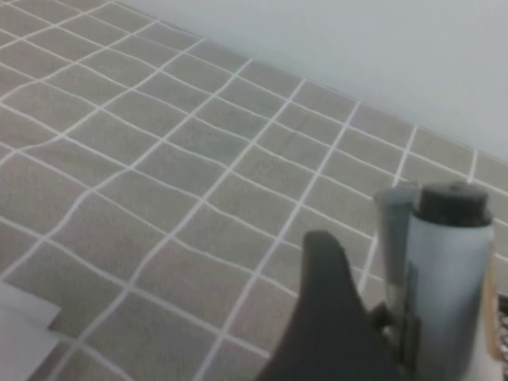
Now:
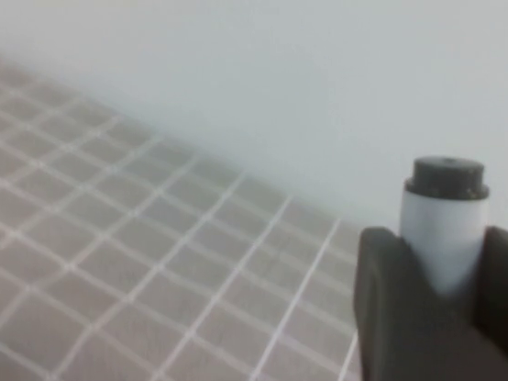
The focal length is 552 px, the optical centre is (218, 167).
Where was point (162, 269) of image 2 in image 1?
[167, 142]
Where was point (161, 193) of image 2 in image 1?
[162, 72]
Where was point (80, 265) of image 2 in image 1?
[74, 135]
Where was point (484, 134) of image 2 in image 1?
out of view
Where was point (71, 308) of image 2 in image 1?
[65, 172]
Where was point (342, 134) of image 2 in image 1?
[364, 1]
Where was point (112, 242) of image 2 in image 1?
[109, 114]
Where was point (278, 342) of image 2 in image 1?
[302, 210]
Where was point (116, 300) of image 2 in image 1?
[117, 168]
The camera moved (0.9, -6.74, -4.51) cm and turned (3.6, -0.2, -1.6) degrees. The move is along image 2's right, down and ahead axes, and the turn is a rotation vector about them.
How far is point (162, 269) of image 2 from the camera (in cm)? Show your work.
In image 1: (167, 142)
Lens distortion: small
Without the rotation = (167, 142) rotated by (-3.6, 0.2, 1.6) degrees = (169, 175)
Disparity in y = 175 − 269 = -94 px
Pixels from centre = 175 − 167 = 8 px
Depth = (focal length × move down − pixels from centre × move ahead) / disparity = (552 × (-6.74) − 8 × (-4.51)) / (-94) = (-3720.48 − (-36.08)) / (-94) = -3684.4 / (-94) = 39.2 cm
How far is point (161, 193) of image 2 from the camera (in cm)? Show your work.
In image 1: (162, 72)
Lens distortion: small
Without the rotation = (162, 72) rotated by (-3.6, 0.2, 1.6) degrees = (167, 106)
Disparity in y = 106 − 193 = -87 px
Pixels from centre = 106 − 167 = -61 px
Depth = (focal length × move down − pixels from centre × move ahead) / disparity = (552 × (-6.74) − (-61) × (-4.51)) / (-87) = (-3720.48 − 275.11) / (-87) = -3995.59 / (-87) = 45.9 cm
